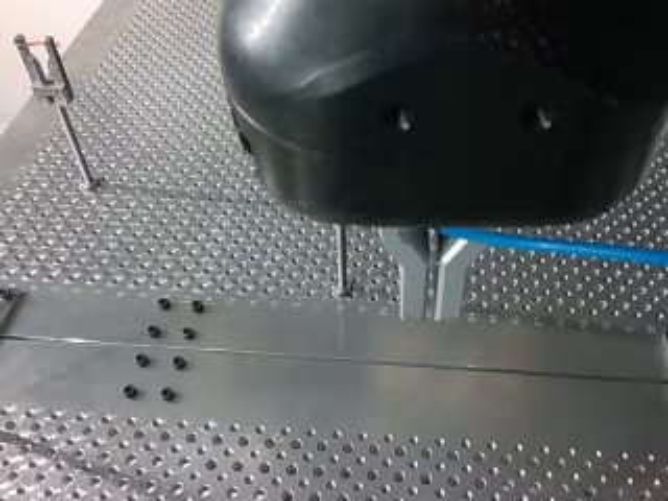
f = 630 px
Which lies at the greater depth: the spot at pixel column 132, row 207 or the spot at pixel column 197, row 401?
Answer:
the spot at pixel column 132, row 207
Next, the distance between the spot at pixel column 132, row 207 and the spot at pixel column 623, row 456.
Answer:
roughly 51.5 centimetres
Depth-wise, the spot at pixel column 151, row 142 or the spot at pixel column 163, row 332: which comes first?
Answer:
the spot at pixel column 163, row 332
